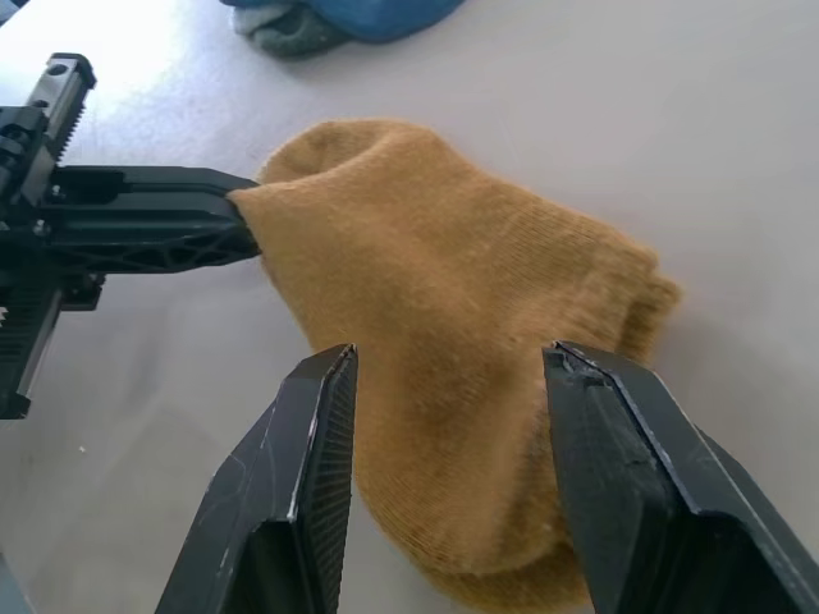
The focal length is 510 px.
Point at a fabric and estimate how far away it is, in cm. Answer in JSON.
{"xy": [402, 252], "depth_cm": 13.8}
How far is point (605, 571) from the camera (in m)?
0.066
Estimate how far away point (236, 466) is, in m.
0.064
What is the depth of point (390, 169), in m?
0.156
